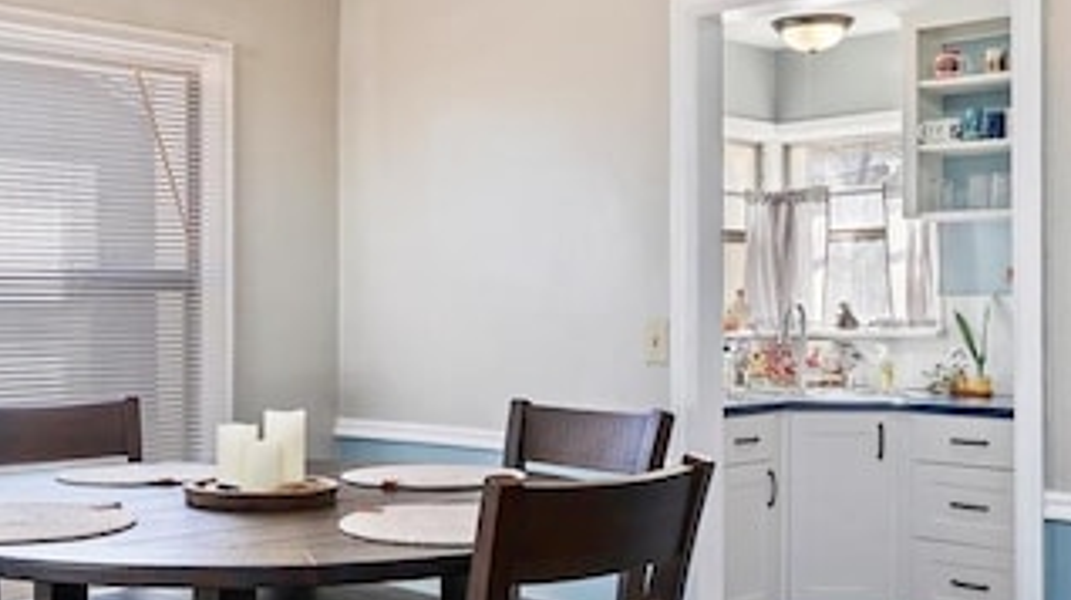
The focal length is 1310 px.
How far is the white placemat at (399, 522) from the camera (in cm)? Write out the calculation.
Opposite edges: (339, 529), (477, 524)
Physical size ≈ 21.1 cm
Size in the image = √((477 − 339)² + (529 − 524)²) = 138 px
Depth = focal length × physical size / size in the image = 1310 × 21.1 / 138 = 200.3 cm
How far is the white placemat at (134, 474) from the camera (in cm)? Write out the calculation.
Opposite edges: (54, 475), (214, 475)
Physical size ≈ 31.8 cm
Size in the image = 214 − 54 = 160 px
Depth = focal length × physical size / size in the image = 1310 × 31.8 / 160 = 260.4 cm
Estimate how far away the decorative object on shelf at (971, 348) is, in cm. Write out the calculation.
Opposite edges: (986, 309), (985, 398)
Physical size ≈ 36.5 cm
Size in the image = √((986 − 985)² + (398 − 309)²) = 89 px
Depth = focal length × physical size / size in the image = 1310 × 36.5 / 89 = 537.2 cm
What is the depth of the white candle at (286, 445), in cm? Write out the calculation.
Opposite edges: (286, 409), (286, 484)
Physical size ≈ 13.2 cm
Size in the image = 484 − 409 = 75 px
Depth = focal length × physical size / size in the image = 1310 × 13.2 / 75 = 230.6 cm
